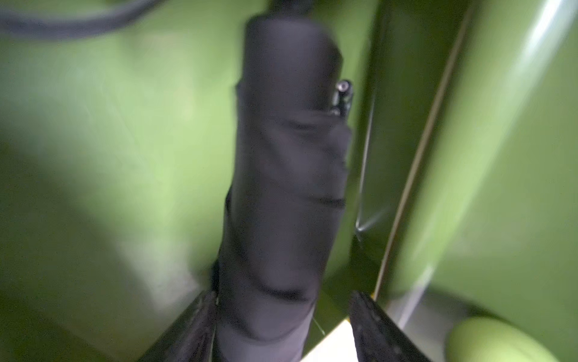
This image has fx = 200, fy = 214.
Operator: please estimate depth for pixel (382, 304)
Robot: 8.6 centimeters from the camera.
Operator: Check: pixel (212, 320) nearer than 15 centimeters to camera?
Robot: Yes.
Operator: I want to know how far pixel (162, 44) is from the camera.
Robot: Around 6.1 centimeters.
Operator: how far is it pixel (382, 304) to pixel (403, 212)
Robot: Straight line: 4.1 centimeters.
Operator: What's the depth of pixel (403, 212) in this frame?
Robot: I'd estimate 7.1 centimeters.
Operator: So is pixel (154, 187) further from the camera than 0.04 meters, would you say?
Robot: Yes.
